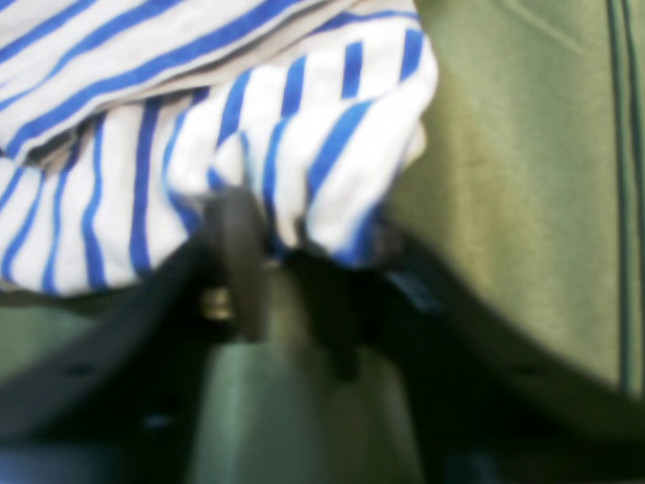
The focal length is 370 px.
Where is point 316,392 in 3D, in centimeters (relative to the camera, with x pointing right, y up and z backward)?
(-0.2, -4.7, -11.6)

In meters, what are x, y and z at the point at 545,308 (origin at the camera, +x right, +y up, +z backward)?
(0.065, -0.019, -0.110)

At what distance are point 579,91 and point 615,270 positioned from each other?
0.187 feet

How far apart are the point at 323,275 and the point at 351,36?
72 mm

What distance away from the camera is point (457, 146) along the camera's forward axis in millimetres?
123

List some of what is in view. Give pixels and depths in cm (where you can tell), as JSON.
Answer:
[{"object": "table", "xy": [533, 201], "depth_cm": 11.6}, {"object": "t-shirt", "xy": [75, 135]}]

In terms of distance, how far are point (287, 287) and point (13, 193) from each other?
10.8cm

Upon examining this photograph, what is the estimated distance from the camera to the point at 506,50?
127 mm

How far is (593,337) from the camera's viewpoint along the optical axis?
10.6cm

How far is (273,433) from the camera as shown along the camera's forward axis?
0.116m

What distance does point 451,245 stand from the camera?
117mm

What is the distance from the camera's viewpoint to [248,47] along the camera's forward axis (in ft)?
0.379

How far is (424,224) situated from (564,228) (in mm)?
40

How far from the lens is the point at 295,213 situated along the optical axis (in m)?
0.103

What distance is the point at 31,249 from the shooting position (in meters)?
0.121
